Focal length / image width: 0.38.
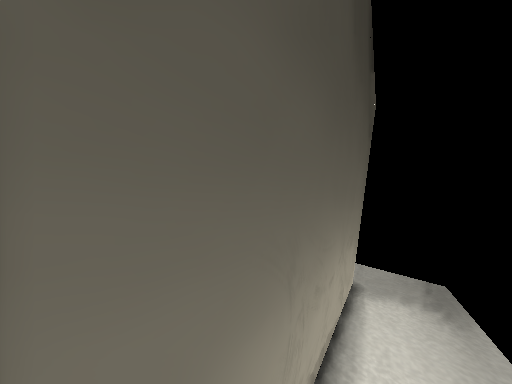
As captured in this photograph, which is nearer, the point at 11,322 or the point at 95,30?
the point at 11,322

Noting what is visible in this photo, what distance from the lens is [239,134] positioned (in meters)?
0.389

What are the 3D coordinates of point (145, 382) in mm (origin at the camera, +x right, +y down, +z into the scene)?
(-146, 252, 277)

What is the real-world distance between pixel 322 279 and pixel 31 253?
125.2cm

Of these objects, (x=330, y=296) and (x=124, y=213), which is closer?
(x=124, y=213)

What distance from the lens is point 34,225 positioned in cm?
17.1

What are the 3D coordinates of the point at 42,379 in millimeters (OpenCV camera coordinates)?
(-190, 167, 186)

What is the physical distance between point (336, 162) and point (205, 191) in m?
1.000

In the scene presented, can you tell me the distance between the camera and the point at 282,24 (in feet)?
1.576

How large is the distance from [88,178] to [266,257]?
0.434 m

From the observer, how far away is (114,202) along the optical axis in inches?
8.67

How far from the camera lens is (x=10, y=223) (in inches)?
6.29

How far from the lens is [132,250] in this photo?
24.2 centimetres

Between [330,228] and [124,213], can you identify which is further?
[330,228]

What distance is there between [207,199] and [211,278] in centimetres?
14.3

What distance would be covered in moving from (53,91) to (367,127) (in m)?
2.780

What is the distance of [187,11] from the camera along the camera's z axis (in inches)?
10.57

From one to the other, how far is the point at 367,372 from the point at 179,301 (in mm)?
1866

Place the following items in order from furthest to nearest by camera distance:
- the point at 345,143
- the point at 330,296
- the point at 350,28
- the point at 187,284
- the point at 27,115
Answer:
the point at 330,296
the point at 345,143
the point at 350,28
the point at 187,284
the point at 27,115

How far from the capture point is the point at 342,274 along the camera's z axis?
6.447 feet

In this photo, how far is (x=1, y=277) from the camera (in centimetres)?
15.9

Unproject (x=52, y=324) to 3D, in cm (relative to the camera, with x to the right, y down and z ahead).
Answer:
(-18.3, 11.9, 18.8)

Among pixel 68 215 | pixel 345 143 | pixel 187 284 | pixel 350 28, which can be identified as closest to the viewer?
pixel 68 215
